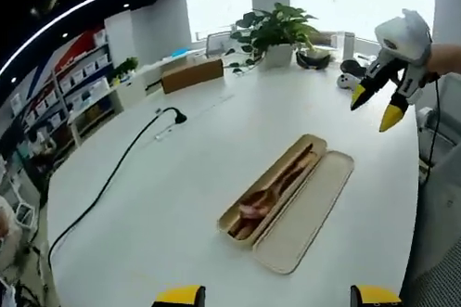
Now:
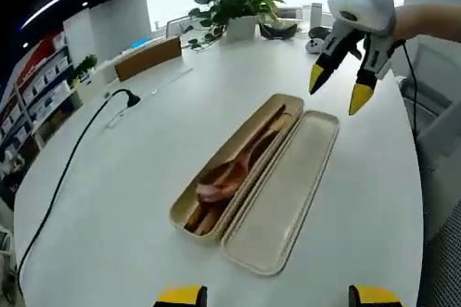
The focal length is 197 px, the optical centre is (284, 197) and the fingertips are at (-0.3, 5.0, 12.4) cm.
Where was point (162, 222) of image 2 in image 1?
[208, 228]
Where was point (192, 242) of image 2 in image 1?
[231, 245]
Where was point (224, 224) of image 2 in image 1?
[258, 234]
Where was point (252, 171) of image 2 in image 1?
[282, 197]
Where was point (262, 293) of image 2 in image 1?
[278, 289]
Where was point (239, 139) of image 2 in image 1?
[274, 172]
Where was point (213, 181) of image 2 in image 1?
[252, 203]
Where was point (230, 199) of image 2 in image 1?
[264, 218]
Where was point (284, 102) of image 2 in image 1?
[311, 141]
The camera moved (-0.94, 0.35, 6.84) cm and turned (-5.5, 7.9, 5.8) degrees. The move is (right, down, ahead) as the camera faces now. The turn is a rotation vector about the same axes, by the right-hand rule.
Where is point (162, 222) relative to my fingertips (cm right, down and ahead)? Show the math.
Match in image 1: (208, 228)
Lens distortion: too large to triangulate
Depth ≈ 17.4 cm
Right of the camera ≈ -12.5 cm
Down from the camera ≈ 2.5 cm
Offset = (right, down, depth) - fingertips = (-12.5, 2.5, 17.4) - (-0.3, 5.0, 12.4) = (-12.2, -2.5, 5.0) cm
Between the fingers? no
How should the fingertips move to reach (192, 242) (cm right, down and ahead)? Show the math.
Match in image 1: (231, 245)
Lens distortion: too large to triangulate
Depth ≈ 16.4 cm
Right of the camera ≈ -8.4 cm
Down from the camera ≈ 4.1 cm
Offset = (right, down, depth) - fingertips = (-8.4, 4.1, 16.4) - (-0.3, 5.0, 12.4) = (-8.1, -0.9, 4.0) cm
Between the fingers? no
